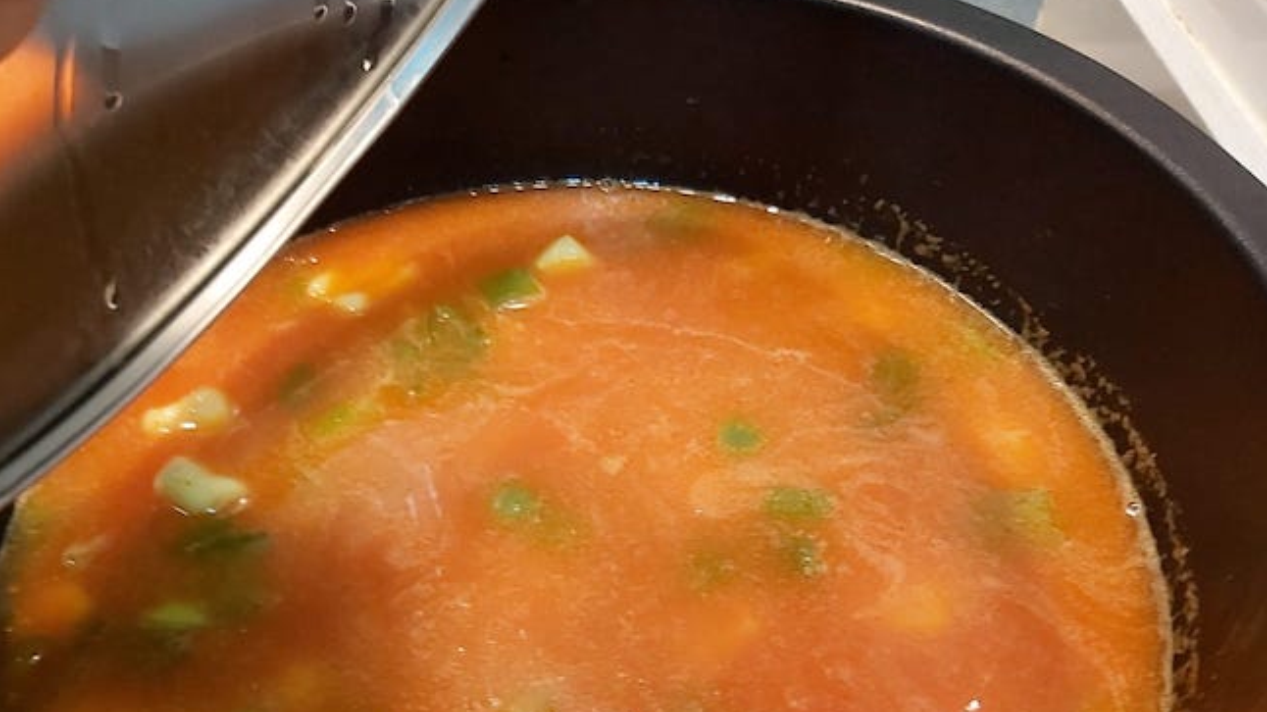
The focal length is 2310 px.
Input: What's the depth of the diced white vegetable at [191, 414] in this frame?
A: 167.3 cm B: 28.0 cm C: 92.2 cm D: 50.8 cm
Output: D
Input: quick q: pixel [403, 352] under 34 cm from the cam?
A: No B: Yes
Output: A
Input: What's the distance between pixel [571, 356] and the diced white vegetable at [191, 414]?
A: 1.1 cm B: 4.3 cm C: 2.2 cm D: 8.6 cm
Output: D
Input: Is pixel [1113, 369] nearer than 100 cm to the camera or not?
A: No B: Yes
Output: B
